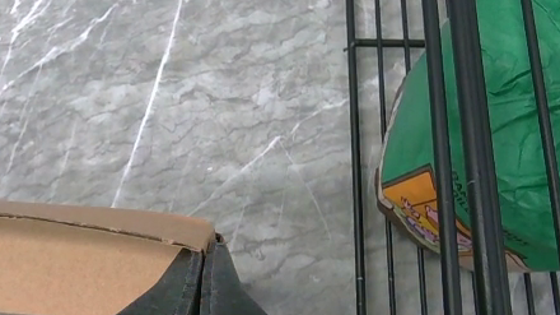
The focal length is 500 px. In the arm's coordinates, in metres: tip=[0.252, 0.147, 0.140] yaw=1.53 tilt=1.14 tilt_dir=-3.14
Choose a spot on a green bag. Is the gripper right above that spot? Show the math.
Green bag: at (406, 186)
Where the gripper would land: (239, 289)
Offset right in the image ≈ 0.079 m
Offset up in the image ≈ 0.040 m
Image right, in the arm's axes = (cos(yaw), sin(yaw)) = (cos(1.53), sin(1.53)) = (0.041, 0.999)
Image up, in the arm's axes = (-sin(yaw), cos(yaw)) = (-0.999, 0.041)
Move = offset right × image right + offset up × image up = 0.079 × (0.041, 0.999) + 0.040 × (-0.999, 0.041) = (-0.037, 0.081) m
Target = tip + move = (0.252, 0.147) + (-0.037, 0.081) = (0.215, 0.228) m
Distance to move = √((-0.037)² + 0.081²) = 0.089 m
Lined up (within 0.02 m)? 0.089 ≥ 0.02, so no
